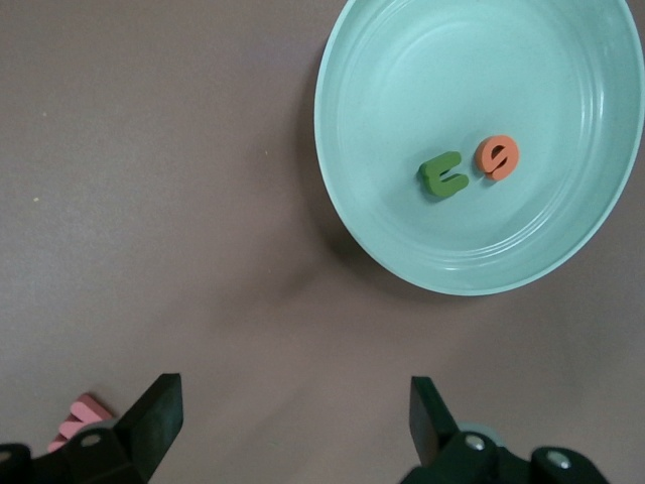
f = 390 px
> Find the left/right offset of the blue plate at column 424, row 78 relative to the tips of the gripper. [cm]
I'd say 6.9 cm to the right.
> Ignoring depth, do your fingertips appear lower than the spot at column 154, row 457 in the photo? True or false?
False.
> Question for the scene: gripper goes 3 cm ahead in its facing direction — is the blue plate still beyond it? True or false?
true
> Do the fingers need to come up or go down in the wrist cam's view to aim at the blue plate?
Direction: up.
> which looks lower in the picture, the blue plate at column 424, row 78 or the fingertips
The fingertips are lower in the picture.
